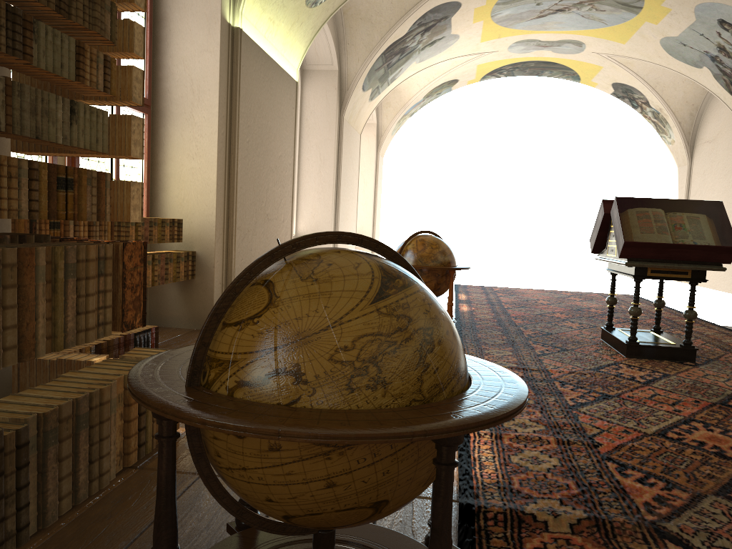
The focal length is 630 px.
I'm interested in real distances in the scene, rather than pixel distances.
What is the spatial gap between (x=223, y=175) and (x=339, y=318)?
23.1 ft

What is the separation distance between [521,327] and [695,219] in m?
3.05

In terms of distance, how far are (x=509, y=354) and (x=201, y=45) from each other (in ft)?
17.8

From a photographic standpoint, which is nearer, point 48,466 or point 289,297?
point 289,297

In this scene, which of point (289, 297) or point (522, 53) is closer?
point (289, 297)

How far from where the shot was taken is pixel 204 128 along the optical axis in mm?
8093

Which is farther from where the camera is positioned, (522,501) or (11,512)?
(522,501)

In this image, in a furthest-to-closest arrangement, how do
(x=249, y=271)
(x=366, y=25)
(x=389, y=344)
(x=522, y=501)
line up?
(x=366, y=25)
(x=522, y=501)
(x=249, y=271)
(x=389, y=344)

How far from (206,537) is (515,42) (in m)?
19.9

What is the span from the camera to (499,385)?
2.00 metres

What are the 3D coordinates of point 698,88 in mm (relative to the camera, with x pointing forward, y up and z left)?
(20834, 6515, -10915)

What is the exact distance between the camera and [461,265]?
873 centimetres

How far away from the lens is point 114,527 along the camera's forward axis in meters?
2.97

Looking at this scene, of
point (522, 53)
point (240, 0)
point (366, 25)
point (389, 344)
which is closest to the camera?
point (389, 344)

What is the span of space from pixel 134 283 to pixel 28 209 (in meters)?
1.09

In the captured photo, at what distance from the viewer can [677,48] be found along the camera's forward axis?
690 inches

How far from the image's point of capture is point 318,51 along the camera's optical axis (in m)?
15.2

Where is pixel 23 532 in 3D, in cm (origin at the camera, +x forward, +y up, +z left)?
(271, -105, 146)

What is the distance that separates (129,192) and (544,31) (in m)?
17.8

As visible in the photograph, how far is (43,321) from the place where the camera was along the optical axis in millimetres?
3314

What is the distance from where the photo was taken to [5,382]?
4440 mm

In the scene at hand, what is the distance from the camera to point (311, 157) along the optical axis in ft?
52.0

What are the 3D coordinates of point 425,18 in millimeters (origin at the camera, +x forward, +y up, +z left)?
(15497, 6559, -1459)
